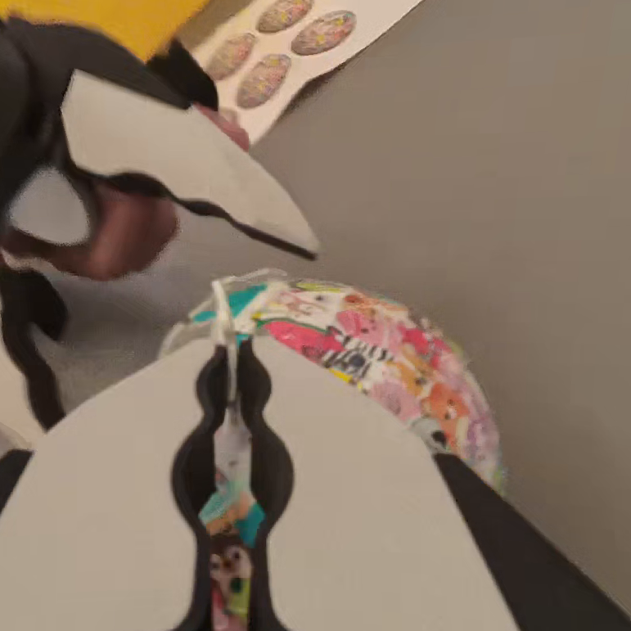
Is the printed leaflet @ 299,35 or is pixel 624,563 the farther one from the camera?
the printed leaflet @ 299,35
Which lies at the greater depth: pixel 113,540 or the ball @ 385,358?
the ball @ 385,358
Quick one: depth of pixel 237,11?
0.548 metres
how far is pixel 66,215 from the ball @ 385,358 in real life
0.137 metres
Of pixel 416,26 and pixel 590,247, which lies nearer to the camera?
pixel 590,247
